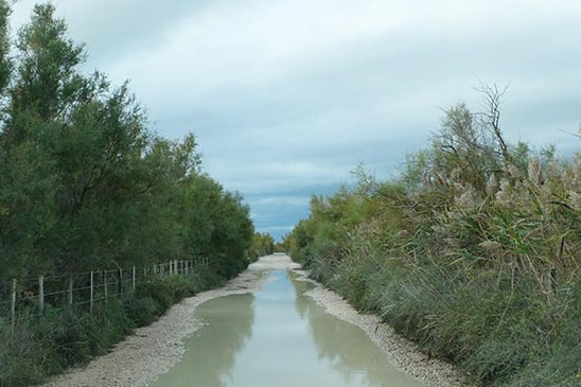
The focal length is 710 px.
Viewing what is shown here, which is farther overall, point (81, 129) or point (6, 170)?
point (81, 129)

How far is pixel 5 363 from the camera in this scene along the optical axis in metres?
8.96

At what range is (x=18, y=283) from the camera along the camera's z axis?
1088 centimetres

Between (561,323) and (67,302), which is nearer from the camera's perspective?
(561,323)

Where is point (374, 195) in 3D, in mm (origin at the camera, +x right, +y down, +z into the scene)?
(2129, 57, 17991)

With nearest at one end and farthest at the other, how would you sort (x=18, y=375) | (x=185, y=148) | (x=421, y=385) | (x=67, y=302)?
(x=18, y=375), (x=421, y=385), (x=67, y=302), (x=185, y=148)

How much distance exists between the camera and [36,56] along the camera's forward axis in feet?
39.6

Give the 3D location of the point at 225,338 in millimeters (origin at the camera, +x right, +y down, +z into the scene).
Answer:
(-1606, 3579, 17253)

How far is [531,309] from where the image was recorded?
29.7 ft

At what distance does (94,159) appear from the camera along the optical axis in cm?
1309

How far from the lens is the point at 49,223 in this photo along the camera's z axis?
31.7 feet

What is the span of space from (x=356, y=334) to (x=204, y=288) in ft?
59.4

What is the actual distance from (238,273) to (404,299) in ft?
119

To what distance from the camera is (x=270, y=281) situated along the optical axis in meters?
46.8

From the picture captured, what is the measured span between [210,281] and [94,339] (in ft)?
78.2

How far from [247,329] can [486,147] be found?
327 inches

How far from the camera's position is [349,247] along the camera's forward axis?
31.2 m

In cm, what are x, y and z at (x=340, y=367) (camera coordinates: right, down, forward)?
(94, 326, 1322)

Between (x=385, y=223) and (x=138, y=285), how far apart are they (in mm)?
7689

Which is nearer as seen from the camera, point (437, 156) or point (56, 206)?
point (56, 206)

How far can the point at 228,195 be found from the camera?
43982mm

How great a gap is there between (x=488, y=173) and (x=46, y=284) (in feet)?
29.5

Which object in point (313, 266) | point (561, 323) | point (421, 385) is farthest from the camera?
point (313, 266)
